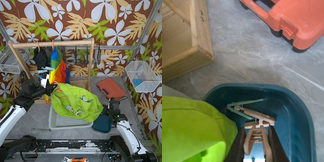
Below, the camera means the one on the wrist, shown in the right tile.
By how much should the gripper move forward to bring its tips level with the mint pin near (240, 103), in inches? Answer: 3 in.
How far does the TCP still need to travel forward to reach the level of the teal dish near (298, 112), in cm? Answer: 4 cm.
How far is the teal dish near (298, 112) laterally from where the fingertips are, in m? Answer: 0.06 m right.
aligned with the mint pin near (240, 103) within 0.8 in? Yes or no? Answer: No.
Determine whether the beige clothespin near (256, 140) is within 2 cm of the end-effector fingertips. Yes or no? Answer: Yes.
